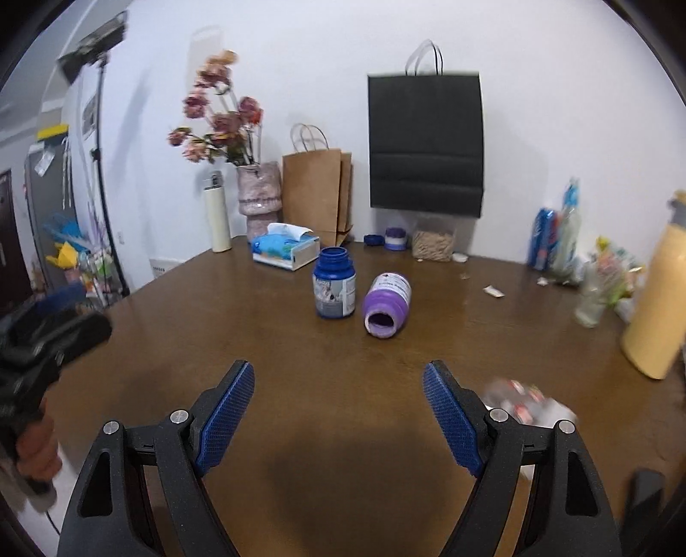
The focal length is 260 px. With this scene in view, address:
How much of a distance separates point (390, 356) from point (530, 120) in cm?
65.7

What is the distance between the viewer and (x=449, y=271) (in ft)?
1.76

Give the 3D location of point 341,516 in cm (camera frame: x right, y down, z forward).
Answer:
(0.2, 17.3, 14.6)

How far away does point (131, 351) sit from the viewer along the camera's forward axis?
31.2 centimetres

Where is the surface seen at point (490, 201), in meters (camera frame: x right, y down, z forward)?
(0.384, -0.226, 0.563)

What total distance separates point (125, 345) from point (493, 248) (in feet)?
2.77

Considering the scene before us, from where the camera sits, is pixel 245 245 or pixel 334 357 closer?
pixel 334 357

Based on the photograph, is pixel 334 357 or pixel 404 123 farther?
pixel 404 123

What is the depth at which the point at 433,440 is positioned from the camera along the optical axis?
20.5 cm

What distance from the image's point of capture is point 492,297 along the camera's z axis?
0.43 m

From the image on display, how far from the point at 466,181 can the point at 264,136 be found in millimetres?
591

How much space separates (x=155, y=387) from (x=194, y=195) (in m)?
0.88

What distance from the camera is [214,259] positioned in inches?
25.43

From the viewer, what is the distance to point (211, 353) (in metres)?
0.32

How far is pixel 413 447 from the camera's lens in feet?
0.66

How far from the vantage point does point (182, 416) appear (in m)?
0.07
